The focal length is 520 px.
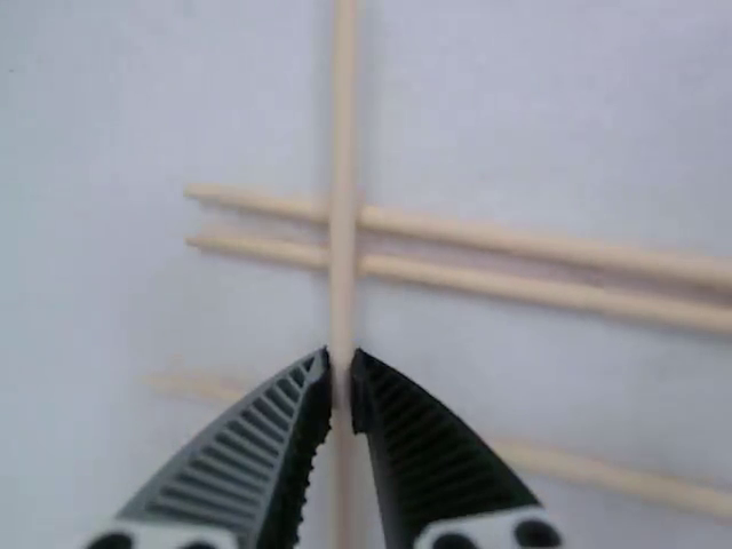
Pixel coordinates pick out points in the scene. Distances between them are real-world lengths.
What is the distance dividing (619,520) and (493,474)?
6.5 centimetres

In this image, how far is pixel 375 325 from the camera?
137 millimetres

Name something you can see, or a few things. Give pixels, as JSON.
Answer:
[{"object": "wooden chopstick", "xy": [342, 172]}]

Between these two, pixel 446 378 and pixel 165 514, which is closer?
pixel 165 514

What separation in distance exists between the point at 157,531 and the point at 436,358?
0.078 m

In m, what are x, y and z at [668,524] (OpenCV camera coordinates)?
(0.078, 0.064, 0.130)

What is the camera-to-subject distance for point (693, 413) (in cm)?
12.6

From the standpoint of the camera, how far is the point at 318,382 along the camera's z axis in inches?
4.60

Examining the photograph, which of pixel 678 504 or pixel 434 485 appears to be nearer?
pixel 434 485

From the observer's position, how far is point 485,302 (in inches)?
5.12

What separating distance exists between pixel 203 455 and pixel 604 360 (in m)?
0.095

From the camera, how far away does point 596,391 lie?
0.425 ft

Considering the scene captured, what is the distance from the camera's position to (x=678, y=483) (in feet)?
0.427

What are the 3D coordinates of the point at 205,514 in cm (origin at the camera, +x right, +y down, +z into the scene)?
(-2.5, 3.9, 8.4)

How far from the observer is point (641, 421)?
0.424ft

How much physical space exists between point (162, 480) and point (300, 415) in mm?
27

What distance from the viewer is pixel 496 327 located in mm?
131
